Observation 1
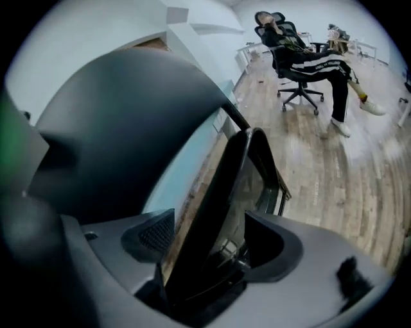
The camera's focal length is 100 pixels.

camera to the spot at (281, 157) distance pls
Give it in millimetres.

Roughly 732 mm

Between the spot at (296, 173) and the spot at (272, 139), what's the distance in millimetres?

Roughly 412 mm

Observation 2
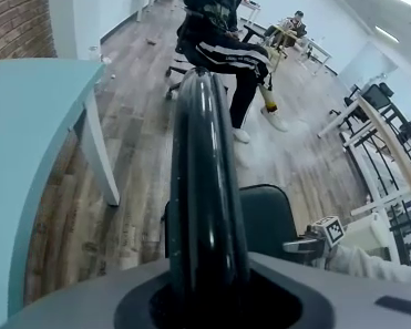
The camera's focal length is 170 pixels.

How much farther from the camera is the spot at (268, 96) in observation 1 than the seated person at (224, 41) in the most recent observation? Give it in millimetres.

188 mm

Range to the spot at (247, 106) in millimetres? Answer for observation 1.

Roughly 1332 mm

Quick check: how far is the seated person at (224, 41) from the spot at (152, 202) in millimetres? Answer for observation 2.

Roughly 1147 mm

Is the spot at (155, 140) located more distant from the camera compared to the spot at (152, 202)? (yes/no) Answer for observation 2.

Yes

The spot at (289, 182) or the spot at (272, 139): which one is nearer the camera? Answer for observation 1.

The spot at (289, 182)

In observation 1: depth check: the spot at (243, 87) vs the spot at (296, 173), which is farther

The spot at (243, 87)

